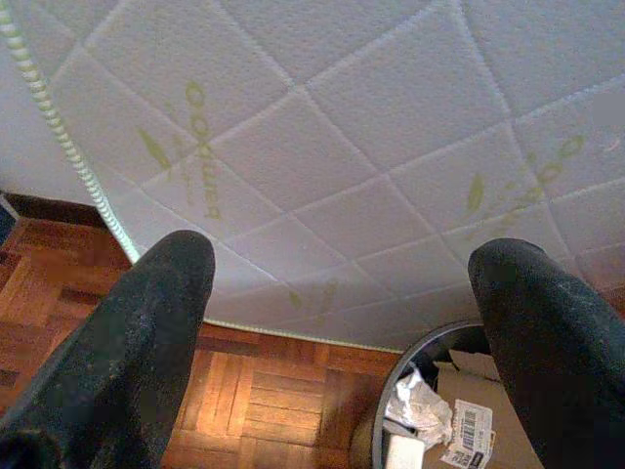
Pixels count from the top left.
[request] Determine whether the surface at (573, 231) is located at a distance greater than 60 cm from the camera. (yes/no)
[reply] No
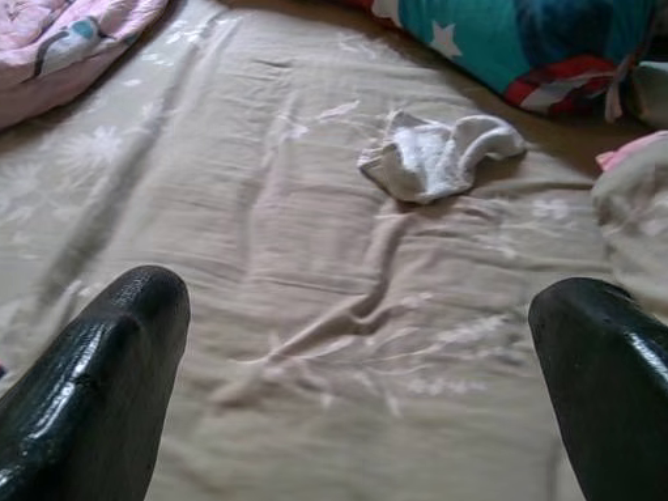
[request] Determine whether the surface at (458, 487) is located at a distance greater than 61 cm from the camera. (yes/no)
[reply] No
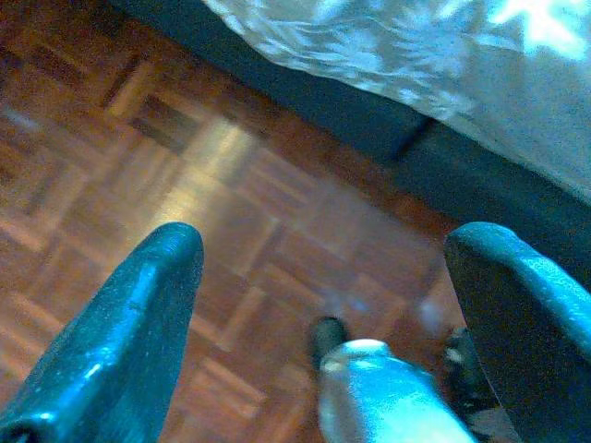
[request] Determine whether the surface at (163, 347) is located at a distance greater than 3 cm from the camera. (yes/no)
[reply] Yes
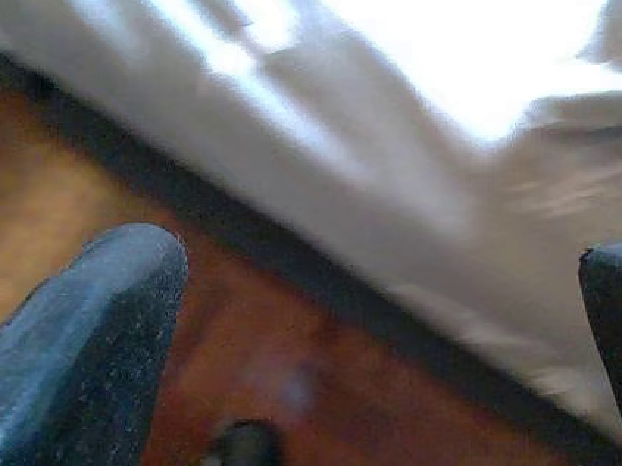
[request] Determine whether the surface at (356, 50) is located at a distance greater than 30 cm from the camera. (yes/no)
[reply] No
